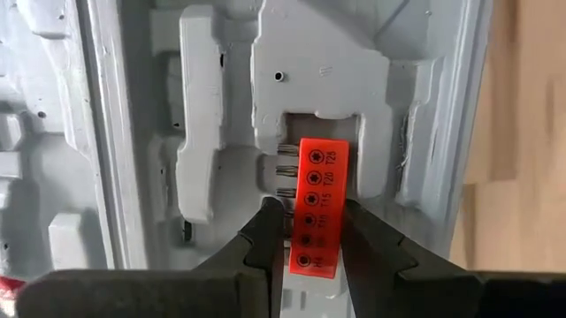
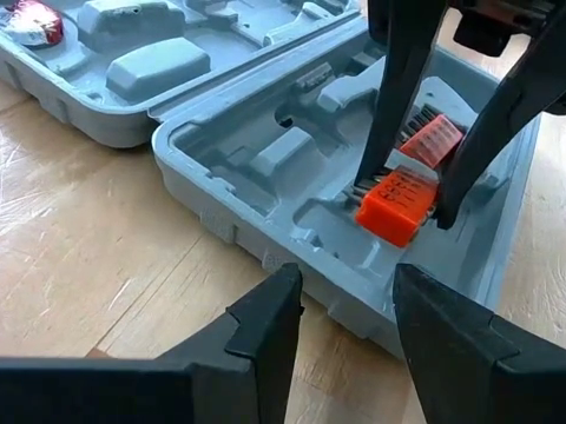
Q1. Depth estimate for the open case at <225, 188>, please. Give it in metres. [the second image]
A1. 0.127 metres.

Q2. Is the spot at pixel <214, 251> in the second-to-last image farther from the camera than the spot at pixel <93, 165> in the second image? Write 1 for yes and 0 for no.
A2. 0

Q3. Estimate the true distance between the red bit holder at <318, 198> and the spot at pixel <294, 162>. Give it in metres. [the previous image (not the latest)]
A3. 0.016 metres.

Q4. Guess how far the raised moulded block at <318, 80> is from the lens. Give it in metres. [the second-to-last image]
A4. 0.087 metres.

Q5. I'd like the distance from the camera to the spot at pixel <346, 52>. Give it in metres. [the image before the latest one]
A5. 0.084 metres.

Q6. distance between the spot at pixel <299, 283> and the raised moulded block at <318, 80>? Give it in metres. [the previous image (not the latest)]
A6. 0.071 metres.

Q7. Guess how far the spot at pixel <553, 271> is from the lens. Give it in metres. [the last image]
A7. 0.164 metres.

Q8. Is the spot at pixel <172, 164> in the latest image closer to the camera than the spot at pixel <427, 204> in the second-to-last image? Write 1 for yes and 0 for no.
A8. 0

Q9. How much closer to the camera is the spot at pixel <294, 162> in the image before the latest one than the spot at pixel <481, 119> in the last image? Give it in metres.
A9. 0.024 metres.

